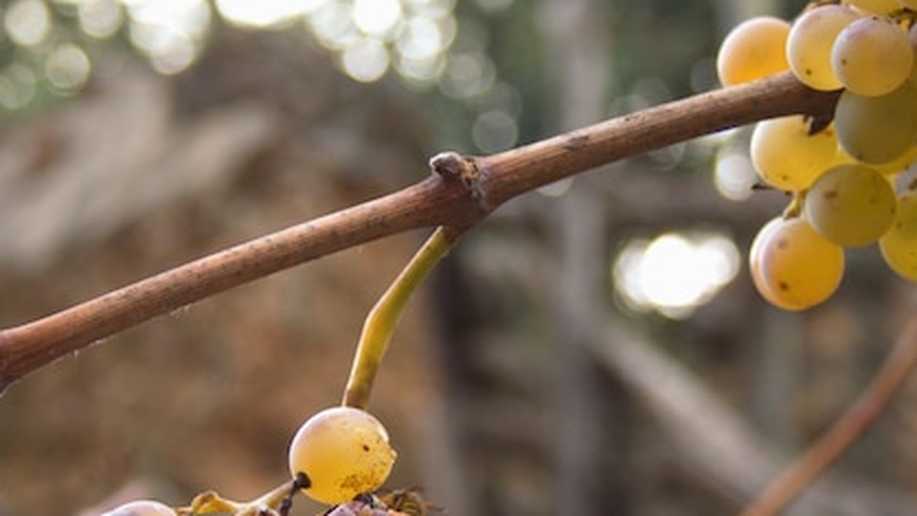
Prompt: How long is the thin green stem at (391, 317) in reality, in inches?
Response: 1.2 inches

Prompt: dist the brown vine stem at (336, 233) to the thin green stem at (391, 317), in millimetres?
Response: 23 millimetres

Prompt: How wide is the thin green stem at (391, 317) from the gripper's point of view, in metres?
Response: 0.004 metres

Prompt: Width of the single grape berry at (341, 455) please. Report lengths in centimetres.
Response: 1.5 centimetres

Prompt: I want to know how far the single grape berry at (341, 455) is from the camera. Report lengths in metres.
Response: 0.289 metres

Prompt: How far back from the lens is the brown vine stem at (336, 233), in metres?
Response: 0.289 metres

